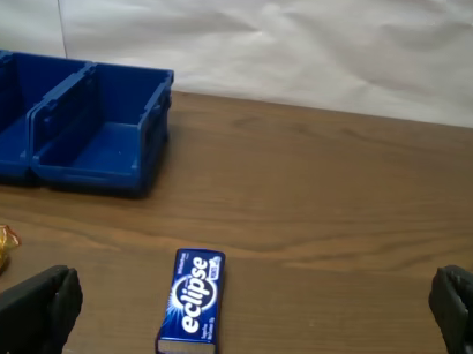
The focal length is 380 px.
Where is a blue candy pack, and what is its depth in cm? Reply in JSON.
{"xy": [188, 331], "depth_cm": 23.3}
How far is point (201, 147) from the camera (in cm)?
47.6
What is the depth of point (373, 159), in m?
0.506
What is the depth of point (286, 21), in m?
0.531
